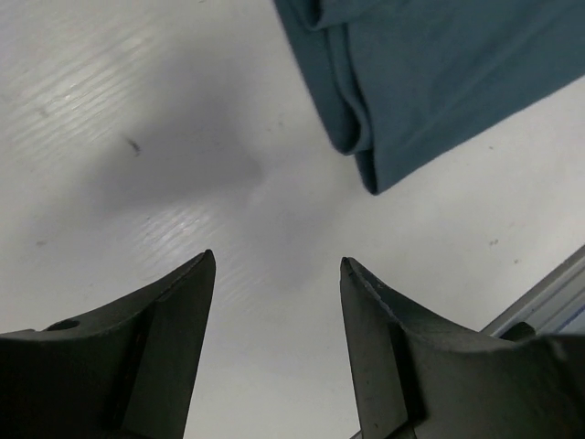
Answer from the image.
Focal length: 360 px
Query: Which is the far one, point (x=63, y=131) or point (x=527, y=191)?
Result: point (x=527, y=191)
Query: Which is closer to the camera if you compare point (x=476, y=158) and point (x=217, y=91)?
Result: point (x=217, y=91)
Query: I'd like the distance from the camera to point (x=547, y=159). I need it in millimeters. Number only.
Result: 285
Query: how far between point (x=527, y=191) and point (x=217, y=91)
I need it in millimeters. Number only.
Result: 259
Query: Tell me if point (x=241, y=92) is farther away than point (x=495, y=143).
Result: Nope.
